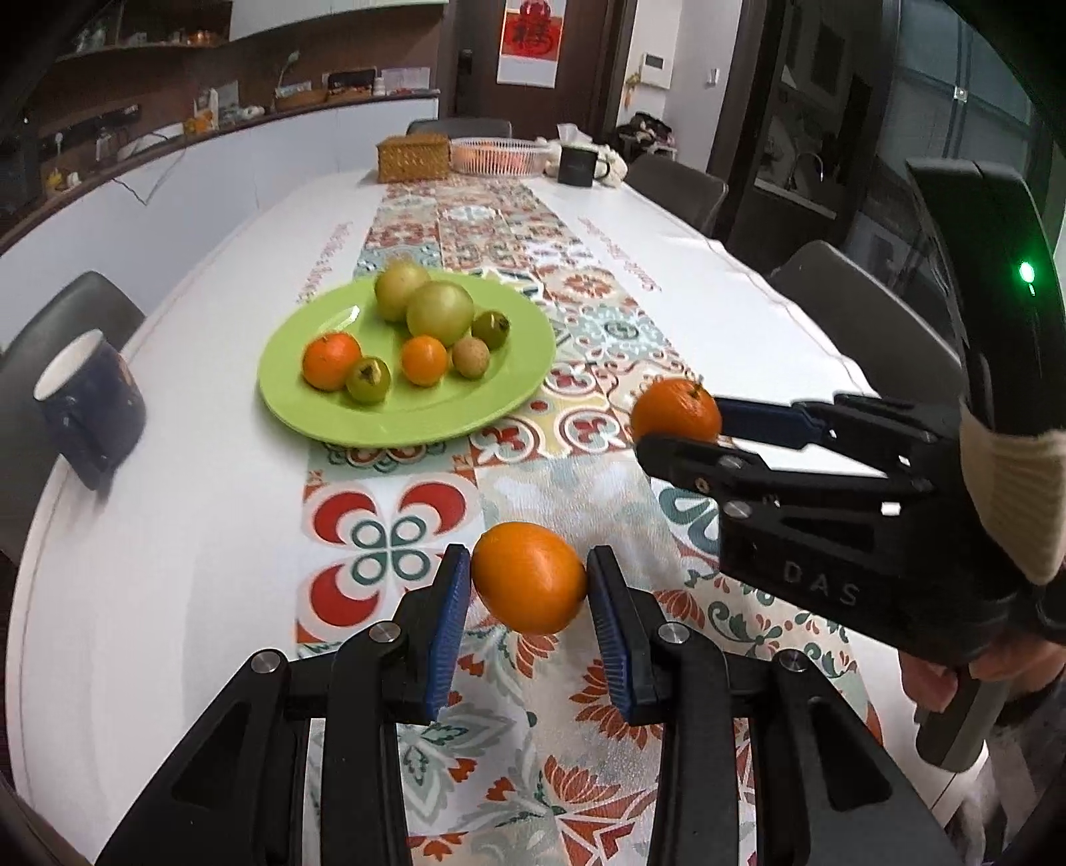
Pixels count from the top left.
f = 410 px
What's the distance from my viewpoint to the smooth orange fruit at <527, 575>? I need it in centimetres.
~10.8 cm

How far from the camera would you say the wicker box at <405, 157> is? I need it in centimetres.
~68.5 cm

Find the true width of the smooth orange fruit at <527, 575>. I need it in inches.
~1.4 in

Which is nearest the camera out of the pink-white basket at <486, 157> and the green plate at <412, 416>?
the green plate

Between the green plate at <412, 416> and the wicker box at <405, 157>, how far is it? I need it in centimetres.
~78.7 cm

